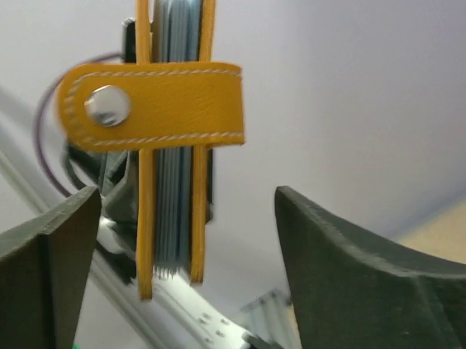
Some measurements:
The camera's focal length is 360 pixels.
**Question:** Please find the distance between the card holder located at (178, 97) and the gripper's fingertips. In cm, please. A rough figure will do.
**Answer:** Around 6cm to the card holder.

